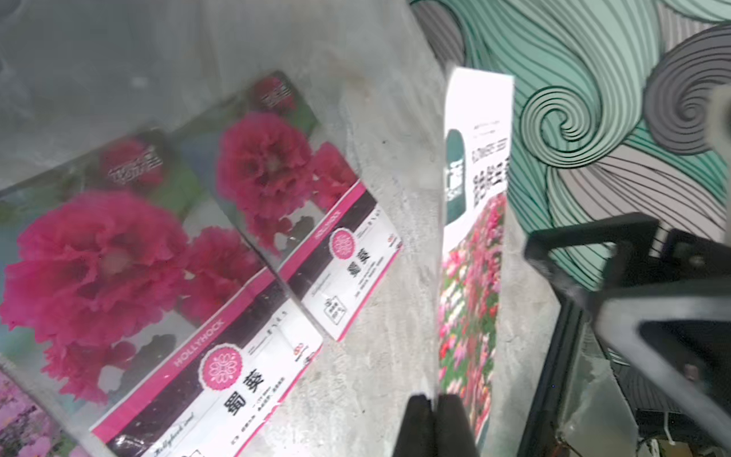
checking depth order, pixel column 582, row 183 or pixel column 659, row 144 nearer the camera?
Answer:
Pixel column 659, row 144.
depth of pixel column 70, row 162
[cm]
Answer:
23.0cm.
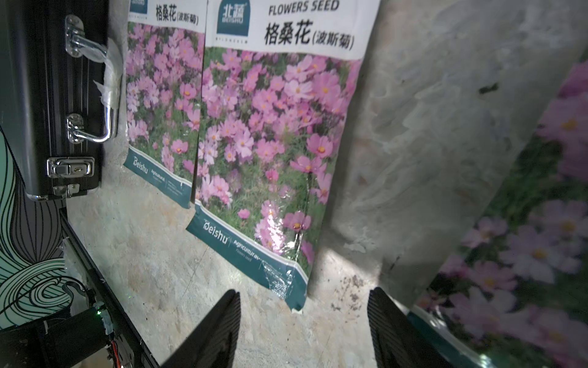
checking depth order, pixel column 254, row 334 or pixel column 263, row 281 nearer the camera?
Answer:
Pixel column 263, row 281.
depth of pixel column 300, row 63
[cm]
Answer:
10.3cm.
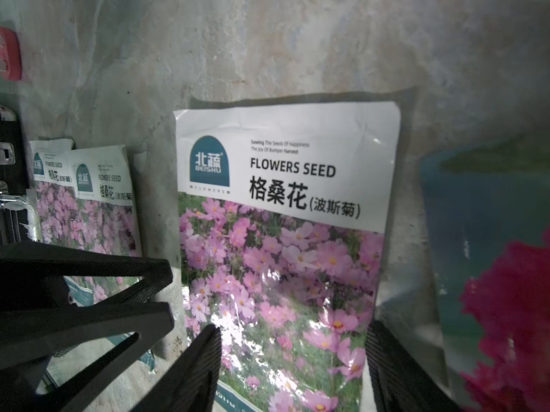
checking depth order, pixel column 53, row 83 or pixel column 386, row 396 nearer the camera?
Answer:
Pixel column 386, row 396.
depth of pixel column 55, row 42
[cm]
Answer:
22.1cm.
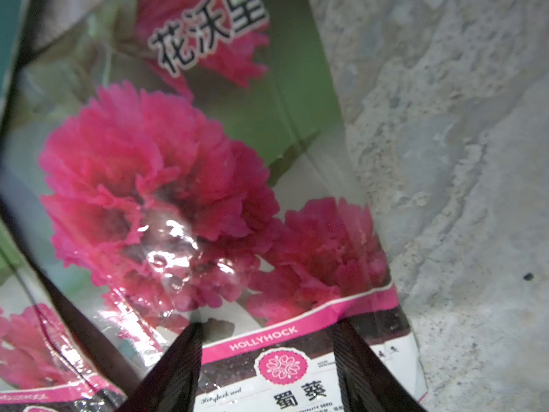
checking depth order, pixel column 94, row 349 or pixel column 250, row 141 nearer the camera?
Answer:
Pixel column 250, row 141.
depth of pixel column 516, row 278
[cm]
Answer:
8.8cm.
